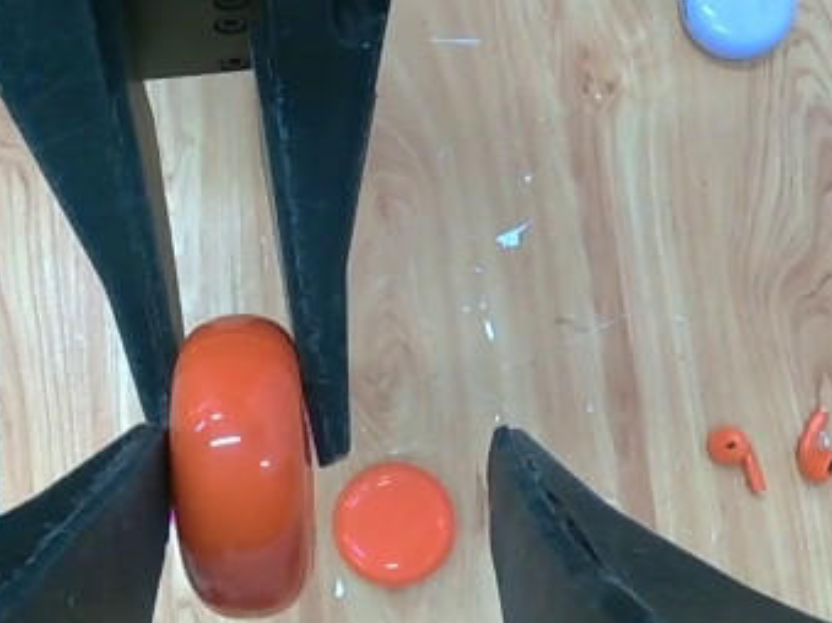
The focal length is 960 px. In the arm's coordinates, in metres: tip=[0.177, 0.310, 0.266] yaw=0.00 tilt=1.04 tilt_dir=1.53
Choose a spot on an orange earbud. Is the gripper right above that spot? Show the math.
Orange earbud: pixel (816, 462)
Spot straight below the gripper: (326, 457)
Offset right in the image: about 0.212 m
Offset up in the image: about 0.007 m
Image right, in the arm's axes = (cos(yaw), sin(yaw)) = (cos(0.00), sin(0.00)) = (1.000, 0.000)
Image up, in the arm's axes = (-sin(yaw), cos(yaw)) = (0.000, 1.000)
Move = offset right * image right + offset up * image up = 0.212 * (1.000, 0.000) + 0.007 * (0.000, 1.000) = (0.212, 0.007) m
Goal = tip + move = (0.177, 0.310) + (0.212, 0.007) = (0.389, 0.317) m
Distance to move = sqrt(0.212^2 + 0.007^2) = 0.212 m
Lined up (within 0.02 m)? 0.212 >= 0.02, so no
